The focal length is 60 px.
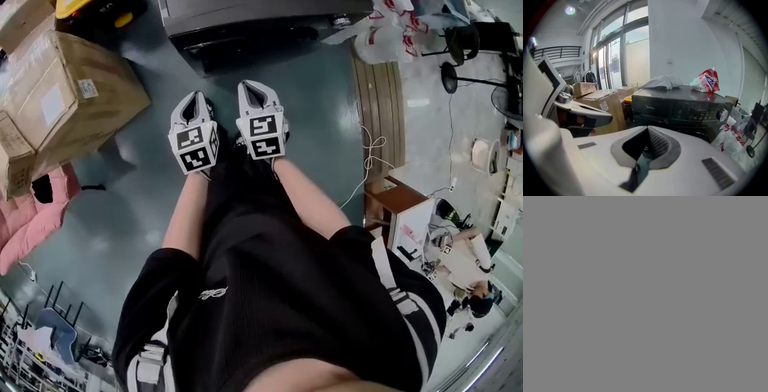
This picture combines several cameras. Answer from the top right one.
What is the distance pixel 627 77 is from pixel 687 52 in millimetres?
1577

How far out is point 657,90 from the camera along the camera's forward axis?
35.1 cm

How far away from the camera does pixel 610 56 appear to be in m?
1.567

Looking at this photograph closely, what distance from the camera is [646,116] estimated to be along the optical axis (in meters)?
0.278

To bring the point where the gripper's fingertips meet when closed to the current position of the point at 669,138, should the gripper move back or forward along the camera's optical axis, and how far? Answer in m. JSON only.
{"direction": "back", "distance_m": 0.046}

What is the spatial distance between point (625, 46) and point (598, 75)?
5.646 feet

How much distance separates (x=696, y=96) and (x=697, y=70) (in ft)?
3.103

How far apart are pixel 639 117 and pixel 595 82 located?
103.76 inches

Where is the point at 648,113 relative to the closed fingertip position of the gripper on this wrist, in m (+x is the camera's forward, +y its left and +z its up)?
(0.167, -0.010, -0.028)

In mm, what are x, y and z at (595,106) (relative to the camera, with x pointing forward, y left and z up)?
(368, 422, -73)

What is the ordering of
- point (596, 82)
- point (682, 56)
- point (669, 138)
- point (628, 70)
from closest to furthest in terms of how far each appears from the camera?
point (669, 138) < point (682, 56) < point (628, 70) < point (596, 82)

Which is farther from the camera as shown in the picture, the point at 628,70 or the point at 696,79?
the point at 628,70

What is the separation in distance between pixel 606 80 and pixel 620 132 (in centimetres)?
248.5

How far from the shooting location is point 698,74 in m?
0.778

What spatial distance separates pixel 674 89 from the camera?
1.276ft

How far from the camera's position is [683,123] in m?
0.224

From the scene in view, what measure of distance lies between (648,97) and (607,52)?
2531mm

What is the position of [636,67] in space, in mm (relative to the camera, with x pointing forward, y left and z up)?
(1429, 313, 785)

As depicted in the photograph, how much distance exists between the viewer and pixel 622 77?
1.609 m

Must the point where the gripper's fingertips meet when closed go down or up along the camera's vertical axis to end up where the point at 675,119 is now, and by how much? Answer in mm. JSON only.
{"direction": "down", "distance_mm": 47}

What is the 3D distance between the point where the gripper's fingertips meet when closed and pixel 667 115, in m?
0.166

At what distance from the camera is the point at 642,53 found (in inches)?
49.44

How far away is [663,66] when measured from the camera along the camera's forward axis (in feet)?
3.116

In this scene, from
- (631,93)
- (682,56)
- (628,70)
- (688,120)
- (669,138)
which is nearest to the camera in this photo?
(669,138)

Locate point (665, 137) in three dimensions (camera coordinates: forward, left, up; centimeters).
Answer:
(6.5, -2.3, -5.3)

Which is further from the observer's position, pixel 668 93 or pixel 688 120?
pixel 668 93

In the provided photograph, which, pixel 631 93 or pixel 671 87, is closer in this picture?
pixel 671 87
